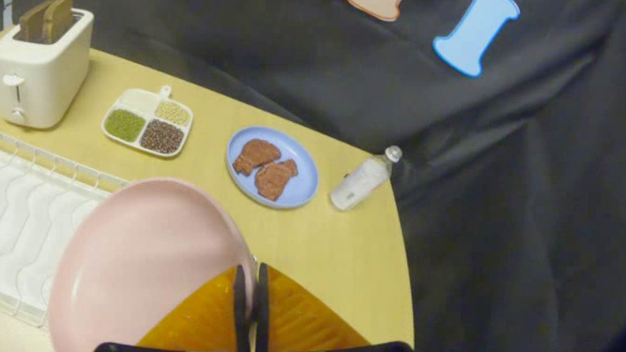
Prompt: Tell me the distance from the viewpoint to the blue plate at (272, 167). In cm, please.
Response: ~63.4 cm.

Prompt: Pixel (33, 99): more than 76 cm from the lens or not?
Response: No.

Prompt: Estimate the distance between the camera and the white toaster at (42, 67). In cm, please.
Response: ~29.6 cm.

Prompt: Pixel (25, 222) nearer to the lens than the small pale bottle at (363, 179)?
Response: Yes.

